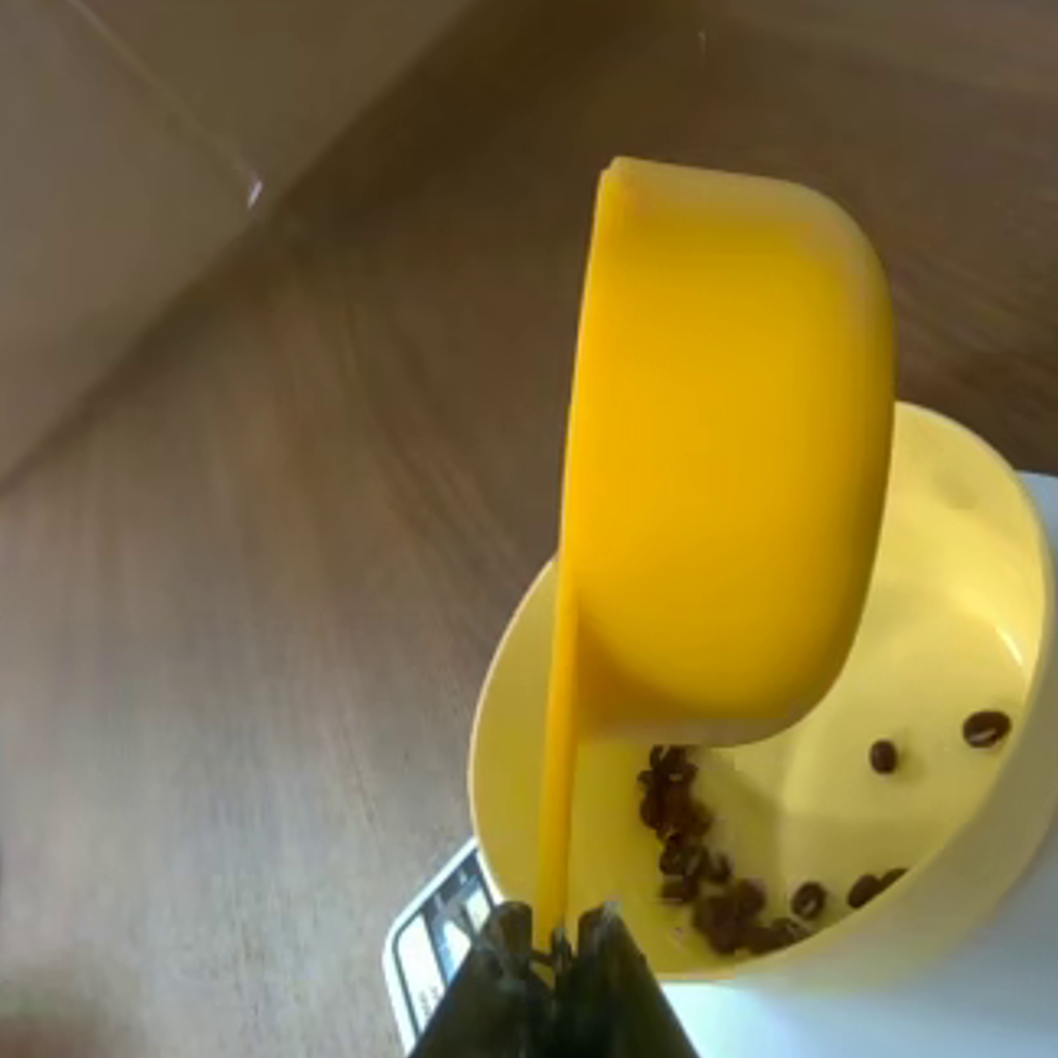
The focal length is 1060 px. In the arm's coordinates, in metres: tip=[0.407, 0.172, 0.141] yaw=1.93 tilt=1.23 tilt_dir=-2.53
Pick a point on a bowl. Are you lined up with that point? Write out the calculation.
Bowl: pixel (827, 821)
Going straight down, the gripper lands: below the picture
Gap right in the picture: about -0.013 m
Gap up in the picture: about 0.067 m
Picture right, in the arm's axes = (cos(yaw), sin(yaw)) = (cos(1.93), sin(1.93)) = (-0.352, 0.936)
Picture up, in the arm's axes = (-sin(yaw), cos(yaw)) = (-0.936, -0.352)
Move = gap right * picture right + gap up * picture up = -0.013 * (-0.352, 0.936) + 0.067 * (-0.936, -0.352) = (-0.058, -0.036) m
Goal = tip + move = (0.407, 0.172) + (-0.058, -0.036) = (0.349, 0.136) m
Distance to move = sqrt((-0.058)^2 + (-0.036)^2) = 0.068 m
Lined up (within 0.02 m)? 0.068 >= 0.02, so no
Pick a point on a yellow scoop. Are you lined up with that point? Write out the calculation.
Yellow scoop: pixel (733, 396)
Going straight down, the gripper lands: below the picture
Gap right in the picture: about 0.029 m
Gap up in the picture: about 0.045 m
Picture right, in the arm's axes = (cos(yaw), sin(yaw)) = (cos(1.93), sin(1.93)) = (-0.352, 0.936)
Picture up, in the arm's axes = (-sin(yaw), cos(yaw)) = (-0.936, -0.352)
Move = gap right * picture right + gap up * picture up = 0.029 * (-0.352, 0.936) + 0.045 * (-0.936, -0.352) = (-0.052, 0.011) m
Goal = tip + move = (0.407, 0.172) + (-0.052, 0.011) = (0.355, 0.183) m
Distance to move = sqrt((-0.052)^2 + 0.011^2) = 0.053 m
Lined up (within 0.02 m)? 0.053 >= 0.02, so no
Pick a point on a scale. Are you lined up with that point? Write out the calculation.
Scale: pixel (1030, 1053)
Going straight down, the gripper lands: below the picture
Gap right in the picture: about 0.012 m
Gap up in the picture: about 0.019 m
Picture right, in the arm's axes = (cos(yaw), sin(yaw)) = (cos(1.93), sin(1.93)) = (-0.352, 0.936)
Picture up, in the arm's axes = (-sin(yaw), cos(yaw)) = (-0.936, -0.352)
Move = gap right * picture right + gap up * picture up = 0.012 * (-0.352, 0.936) + 0.019 * (-0.936, -0.352) = (-0.022, 0.005) m
Goal = tip + move = (0.407, 0.172) + (-0.022, 0.005) = (0.385, 0.177) m
Distance to move = sqrt((-0.022)^2 + 0.005^2) = 0.023 m
Lined up (within 0.02 m)? 0.023 >= 0.02, so no
